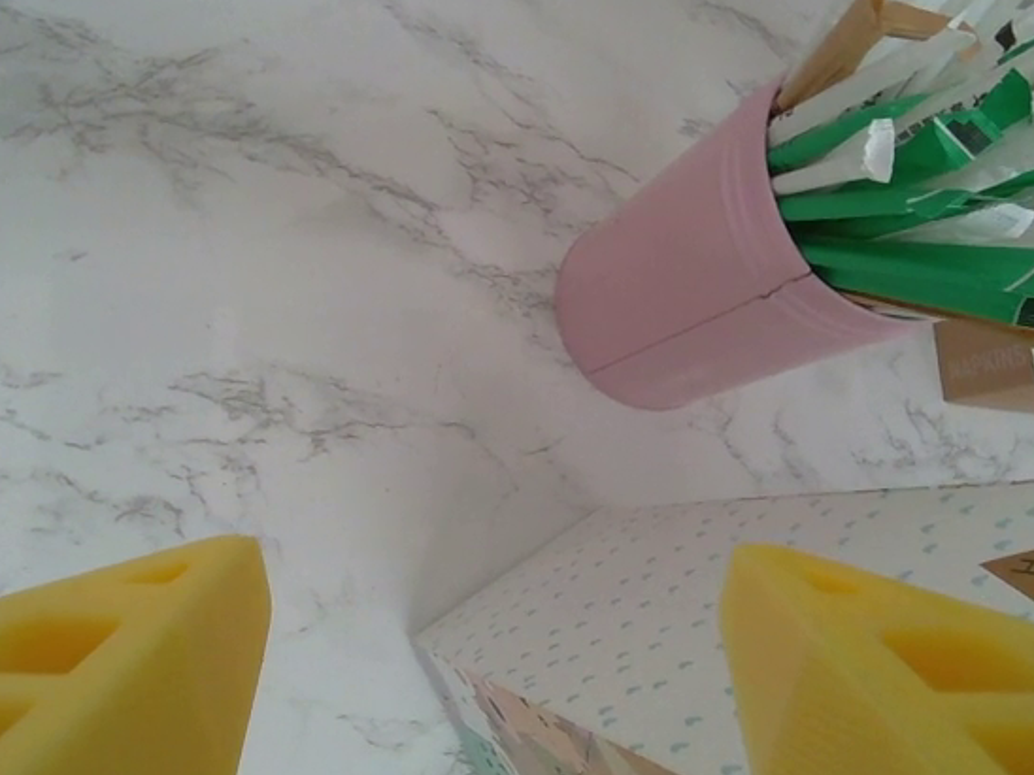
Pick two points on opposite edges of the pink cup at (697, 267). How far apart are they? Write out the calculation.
Physical size ~ 9.2 cm
Endpoints: (651, 182), (757, 378)
Apparent size = sqrt((757 - 651)**2 + (378 - 182)**2) = 223 px
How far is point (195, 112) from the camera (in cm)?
33.3
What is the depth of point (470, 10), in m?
0.40
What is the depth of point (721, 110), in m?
0.45
